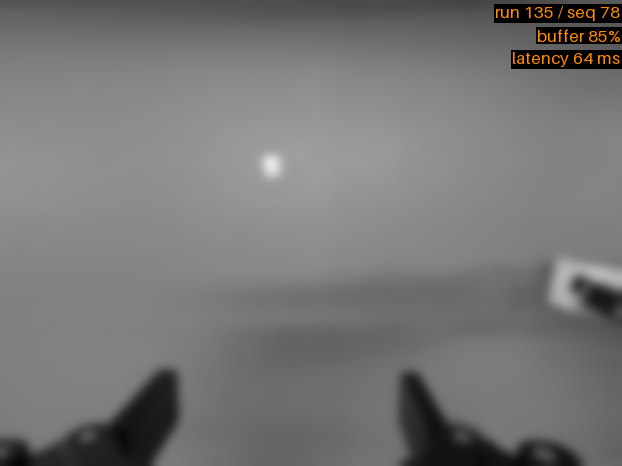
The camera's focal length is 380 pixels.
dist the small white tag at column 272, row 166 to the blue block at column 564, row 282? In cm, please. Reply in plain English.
That's roughly 44.4 cm.
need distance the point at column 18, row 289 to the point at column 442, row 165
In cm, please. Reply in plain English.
Straight line: 66.6 cm.
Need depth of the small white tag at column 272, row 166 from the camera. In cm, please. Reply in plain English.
Roughly 54.7 cm.
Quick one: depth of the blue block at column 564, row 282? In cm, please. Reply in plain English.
52.4 cm, roughly.
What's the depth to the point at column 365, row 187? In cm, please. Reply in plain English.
It's roughly 54.7 cm from the lens.
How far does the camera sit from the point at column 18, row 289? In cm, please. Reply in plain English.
Roughly 57.4 cm.
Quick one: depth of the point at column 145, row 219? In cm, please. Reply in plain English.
55.9 cm.
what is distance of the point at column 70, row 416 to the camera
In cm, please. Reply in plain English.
Its depth is about 58.9 cm.
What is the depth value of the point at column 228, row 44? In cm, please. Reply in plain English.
Depth: 53.2 cm.
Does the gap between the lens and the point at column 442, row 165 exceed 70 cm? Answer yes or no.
No
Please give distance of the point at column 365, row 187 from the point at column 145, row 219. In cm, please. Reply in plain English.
I'd say 33.0 cm.
